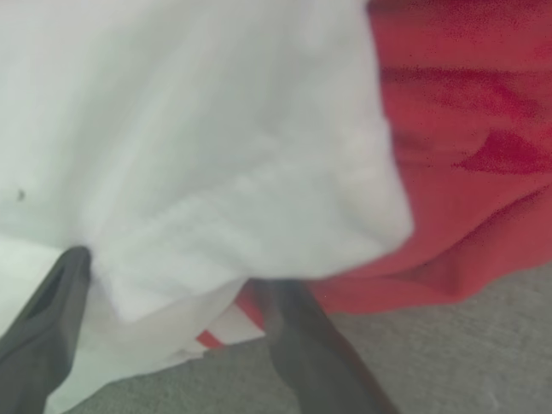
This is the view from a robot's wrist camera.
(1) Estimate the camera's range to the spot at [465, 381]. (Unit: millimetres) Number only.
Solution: 124
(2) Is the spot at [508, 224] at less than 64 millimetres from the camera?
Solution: nope
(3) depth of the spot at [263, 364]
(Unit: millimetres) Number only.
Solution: 120
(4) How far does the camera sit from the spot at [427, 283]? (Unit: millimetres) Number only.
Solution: 114
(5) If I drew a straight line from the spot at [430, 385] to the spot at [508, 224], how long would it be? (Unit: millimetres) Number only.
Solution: 49
